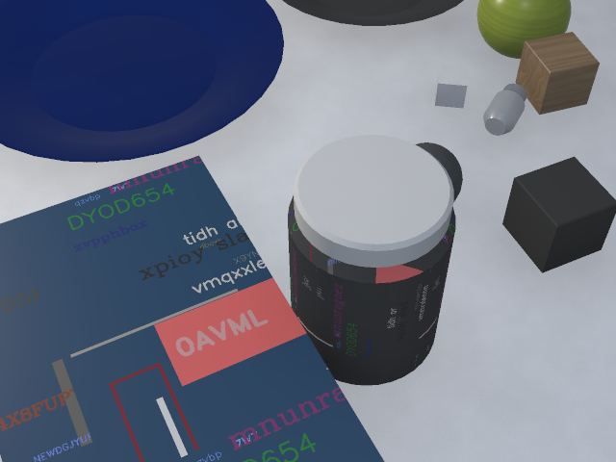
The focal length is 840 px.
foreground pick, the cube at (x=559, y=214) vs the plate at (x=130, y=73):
The cube
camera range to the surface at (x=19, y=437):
37.4 centimeters
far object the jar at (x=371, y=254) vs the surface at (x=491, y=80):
The surface at (x=491, y=80)
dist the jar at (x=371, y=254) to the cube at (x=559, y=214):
15.1 centimeters
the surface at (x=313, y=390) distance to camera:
38.8 centimeters
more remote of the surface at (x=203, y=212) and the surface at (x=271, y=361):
The surface at (x=203, y=212)
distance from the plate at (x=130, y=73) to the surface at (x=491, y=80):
25.5 centimeters
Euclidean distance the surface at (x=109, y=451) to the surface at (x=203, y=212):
14.6 centimeters
